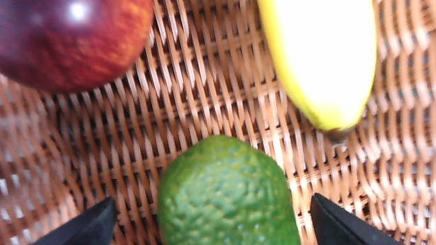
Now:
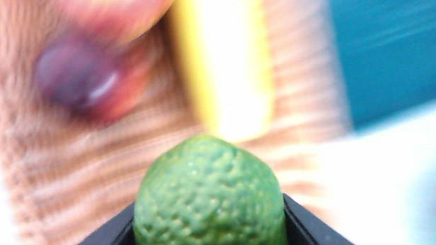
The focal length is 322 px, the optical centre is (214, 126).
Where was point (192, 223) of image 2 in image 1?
moved
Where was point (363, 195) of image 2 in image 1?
out of view
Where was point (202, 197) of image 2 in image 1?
moved
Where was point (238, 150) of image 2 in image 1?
moved
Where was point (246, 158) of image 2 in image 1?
moved
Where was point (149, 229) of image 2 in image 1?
moved
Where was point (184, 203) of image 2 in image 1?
moved
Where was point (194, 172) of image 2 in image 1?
moved
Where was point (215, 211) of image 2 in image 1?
moved
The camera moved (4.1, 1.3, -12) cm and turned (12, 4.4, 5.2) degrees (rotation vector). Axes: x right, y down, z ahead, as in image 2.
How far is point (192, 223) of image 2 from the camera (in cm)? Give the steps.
Match in image 1: it moved, so can't triangulate
Depth ~ 8.6 cm
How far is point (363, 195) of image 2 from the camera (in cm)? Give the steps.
Match in image 1: out of view, so can't triangulate
Depth ~ 29.2 cm
